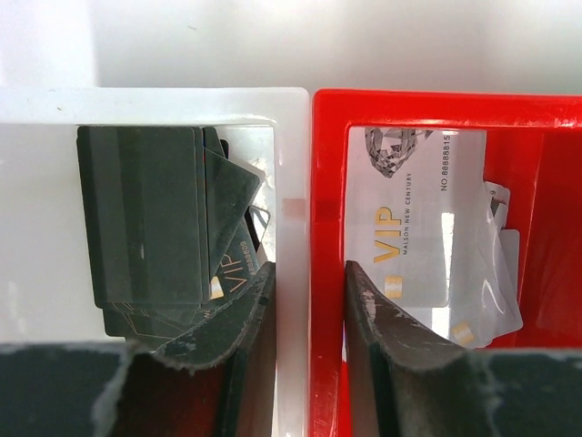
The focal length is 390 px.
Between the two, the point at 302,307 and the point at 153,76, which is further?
the point at 153,76

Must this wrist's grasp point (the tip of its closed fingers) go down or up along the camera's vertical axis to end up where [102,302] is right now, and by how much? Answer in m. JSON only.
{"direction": "down", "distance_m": 0.020}

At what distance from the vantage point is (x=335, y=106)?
10.9cm

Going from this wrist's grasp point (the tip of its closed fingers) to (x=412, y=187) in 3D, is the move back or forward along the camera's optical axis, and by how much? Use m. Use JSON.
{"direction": "forward", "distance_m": 0.028}

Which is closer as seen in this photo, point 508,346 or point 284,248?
point 284,248

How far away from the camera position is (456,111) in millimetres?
107

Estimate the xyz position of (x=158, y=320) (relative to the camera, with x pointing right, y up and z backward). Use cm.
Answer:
(-6.1, -4.7, -18.7)

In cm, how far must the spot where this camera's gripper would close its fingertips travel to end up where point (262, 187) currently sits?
5.3

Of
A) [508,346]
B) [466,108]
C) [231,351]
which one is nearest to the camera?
[231,351]

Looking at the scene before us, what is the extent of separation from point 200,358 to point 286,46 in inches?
6.49

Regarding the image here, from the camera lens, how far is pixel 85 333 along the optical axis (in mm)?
209

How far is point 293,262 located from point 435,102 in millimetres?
63

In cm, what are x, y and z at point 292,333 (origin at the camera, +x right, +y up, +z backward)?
(0.1, -3.7, -12.8)

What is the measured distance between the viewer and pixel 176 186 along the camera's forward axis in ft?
0.556

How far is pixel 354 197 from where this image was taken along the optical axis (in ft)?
0.587

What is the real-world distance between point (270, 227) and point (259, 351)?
11.1 cm

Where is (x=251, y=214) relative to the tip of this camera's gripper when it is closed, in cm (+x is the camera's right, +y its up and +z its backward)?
(-2.6, 2.1, -3.7)

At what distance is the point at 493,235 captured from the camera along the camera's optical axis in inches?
7.17

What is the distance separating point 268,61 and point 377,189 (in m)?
0.083

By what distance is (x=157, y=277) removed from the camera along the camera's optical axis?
0.593ft

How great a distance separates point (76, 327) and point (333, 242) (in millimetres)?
161

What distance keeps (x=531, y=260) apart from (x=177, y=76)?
19.6cm

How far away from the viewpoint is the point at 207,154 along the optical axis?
6.71 inches

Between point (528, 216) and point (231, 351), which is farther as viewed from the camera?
point (528, 216)

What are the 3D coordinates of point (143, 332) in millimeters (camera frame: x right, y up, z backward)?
(-70, -54, -191)

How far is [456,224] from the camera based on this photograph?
181 mm

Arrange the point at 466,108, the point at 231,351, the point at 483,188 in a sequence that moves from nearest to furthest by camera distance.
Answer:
the point at 231,351
the point at 466,108
the point at 483,188
